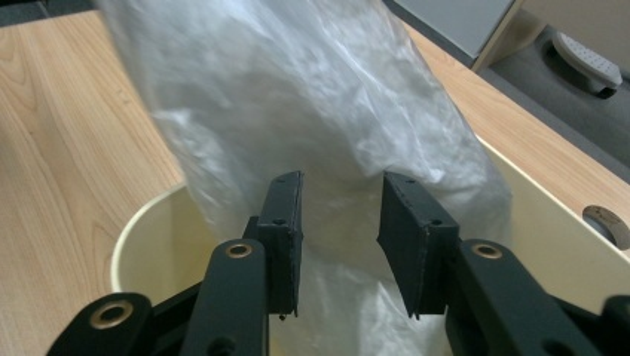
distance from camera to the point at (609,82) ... 1469 millimetres
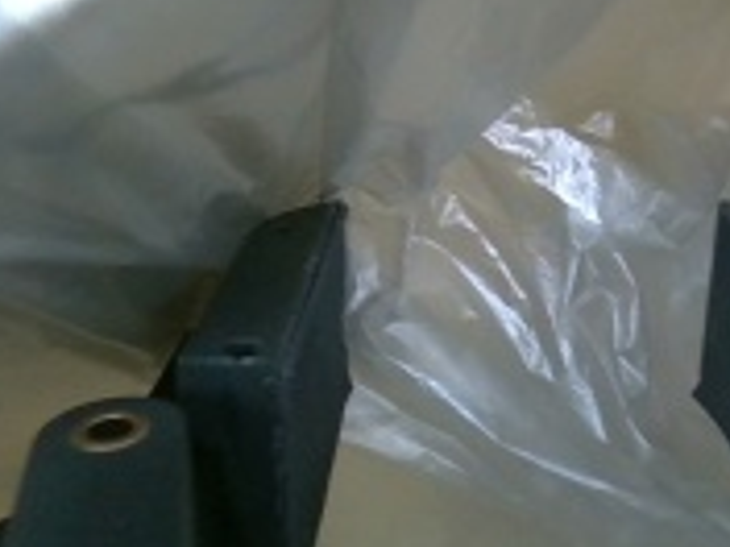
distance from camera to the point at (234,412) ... 72 millimetres
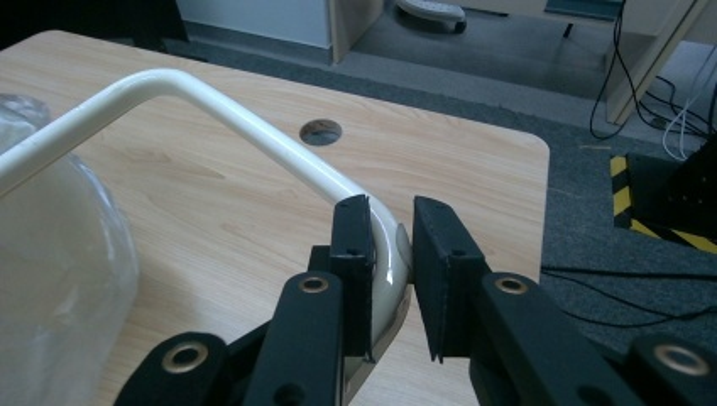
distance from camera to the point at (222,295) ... 296 millimetres
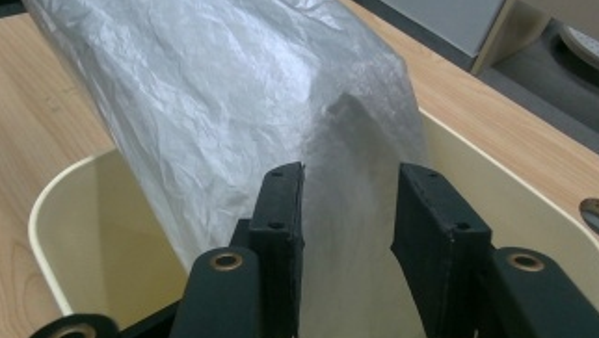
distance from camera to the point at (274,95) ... 113 millimetres
